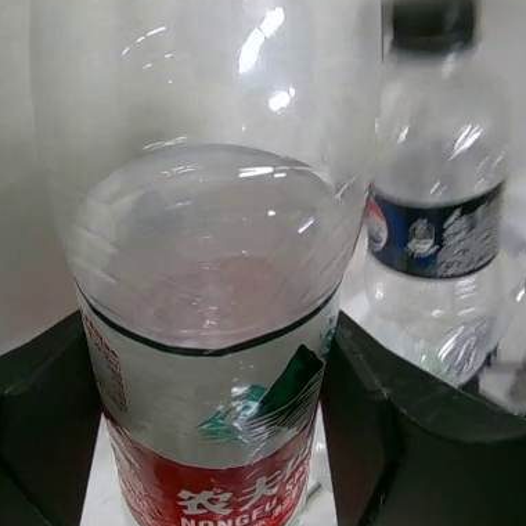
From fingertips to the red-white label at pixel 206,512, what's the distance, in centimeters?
5 cm
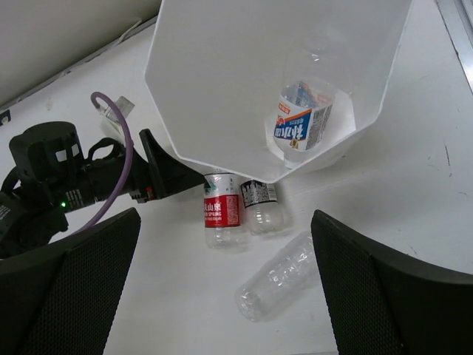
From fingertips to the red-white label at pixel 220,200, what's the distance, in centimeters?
34 cm
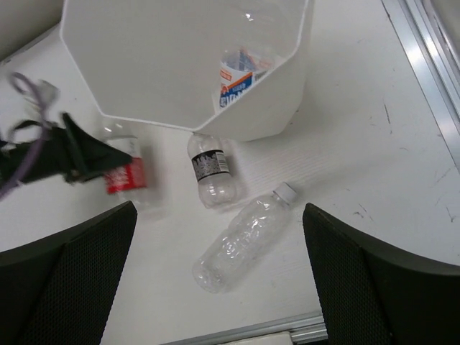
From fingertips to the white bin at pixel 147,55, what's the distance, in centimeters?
25 cm
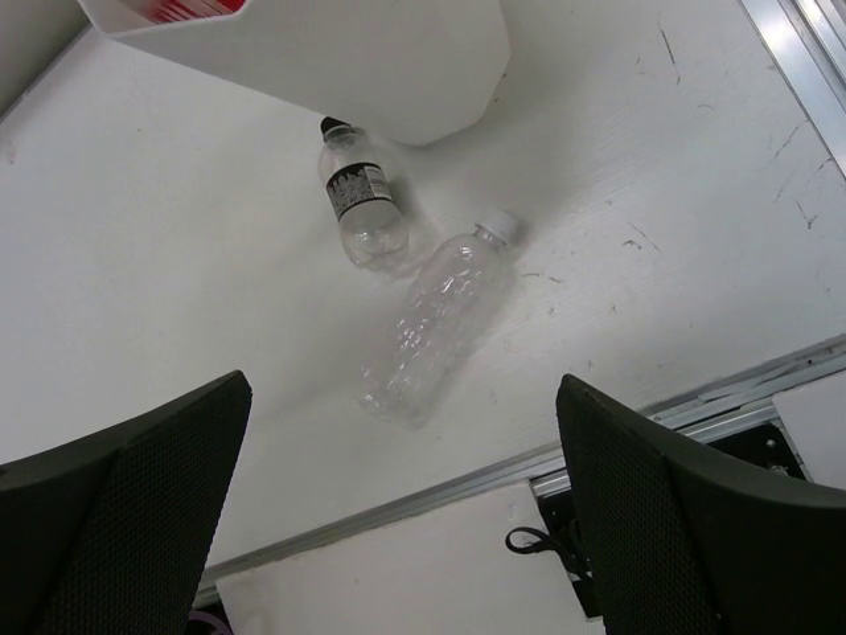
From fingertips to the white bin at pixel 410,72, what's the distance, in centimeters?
27 cm
